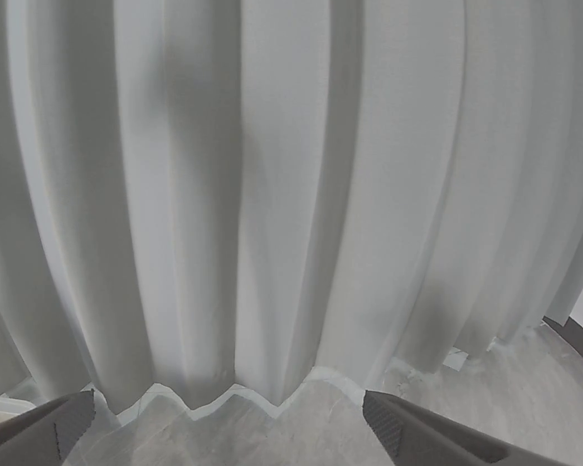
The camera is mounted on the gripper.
Kindly provide the distance between the surface at [53, 308] and the surface at [92, 280].

Roughly 178 millimeters.

Measure the straight-line distance from the surface at [310, 245] to the surface at [208, 51].

Roughly 342 millimeters.

Please tell me the depth of the surface at [92, 280] as seen from the camera.

Roughly 420 millimeters.

How far off is the surface at [208, 51] from whoever took this picture?

Roughly 370 millimeters.

farther from camera: the surface at [53, 308] or the surface at [147, 43]?

The surface at [53, 308].

If you measured straight from the surface at [147, 43] to the surface at [135, 206] with a ruler, what would you get?

Roughly 266 millimeters.

Does the surface at [358, 73] lie beyond 1000 millimeters of the camera? Write 1 for yes and 0 for no.

0

